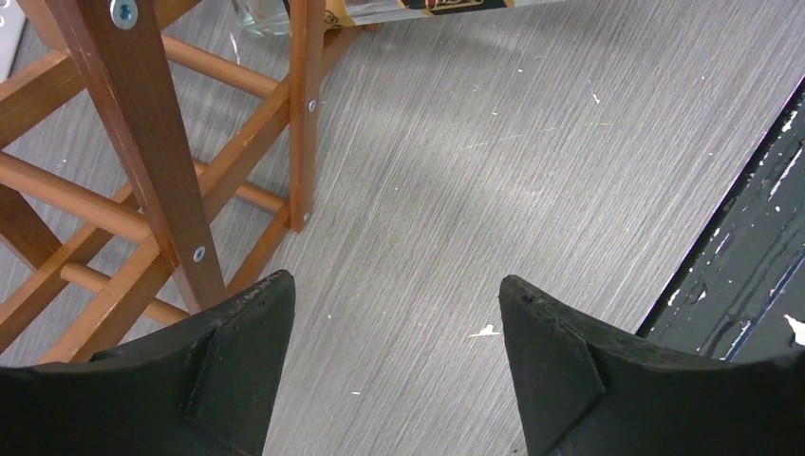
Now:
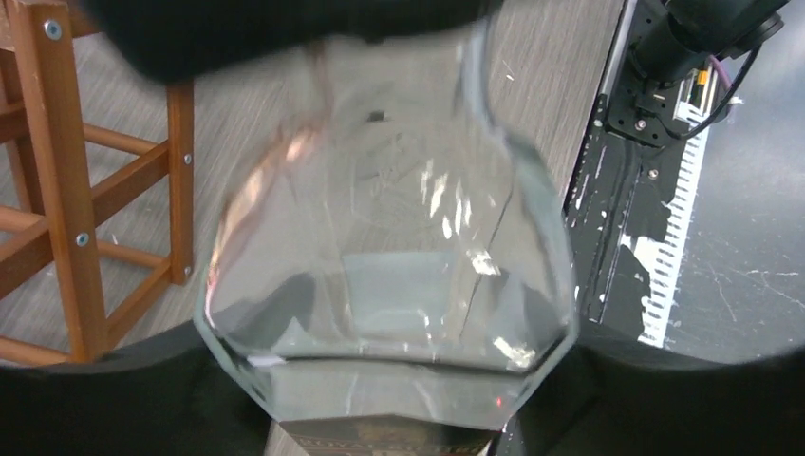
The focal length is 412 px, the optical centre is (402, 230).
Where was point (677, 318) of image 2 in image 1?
out of view
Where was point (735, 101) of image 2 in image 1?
out of view
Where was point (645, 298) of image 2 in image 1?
out of view
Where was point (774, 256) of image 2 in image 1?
out of view
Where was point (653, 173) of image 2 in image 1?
out of view
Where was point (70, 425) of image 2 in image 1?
on the gripper
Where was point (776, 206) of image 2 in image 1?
out of view
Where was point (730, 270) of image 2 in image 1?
out of view
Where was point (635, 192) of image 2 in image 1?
out of view
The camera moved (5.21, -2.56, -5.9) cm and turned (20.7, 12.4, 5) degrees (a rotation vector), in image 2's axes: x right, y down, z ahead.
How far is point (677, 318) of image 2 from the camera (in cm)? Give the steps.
In image 1: out of view, so can't triangulate
Depth ~ 40.1 cm
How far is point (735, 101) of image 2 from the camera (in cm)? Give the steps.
In image 1: out of view, so can't triangulate
Depth ~ 46.7 cm
